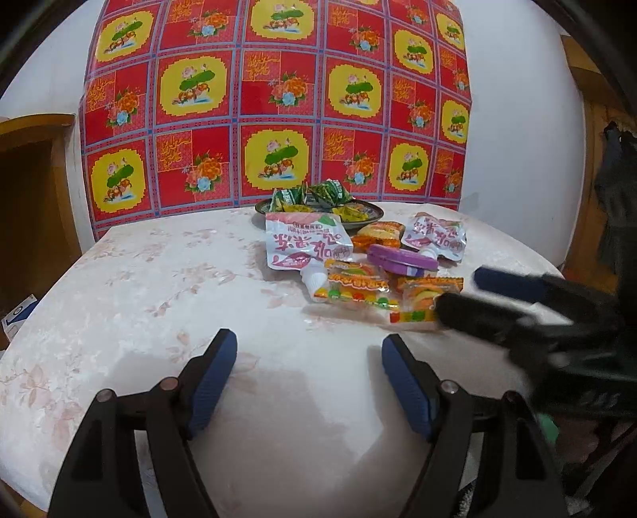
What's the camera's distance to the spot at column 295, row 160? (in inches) The camera is 15.9 inches from the spot at column 295, row 160.
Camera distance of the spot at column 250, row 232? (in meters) 0.281 meters.
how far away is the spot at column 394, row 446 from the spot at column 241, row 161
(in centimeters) Just about 42.2 centimeters.
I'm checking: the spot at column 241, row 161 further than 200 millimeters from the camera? yes
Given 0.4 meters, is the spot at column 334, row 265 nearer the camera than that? yes
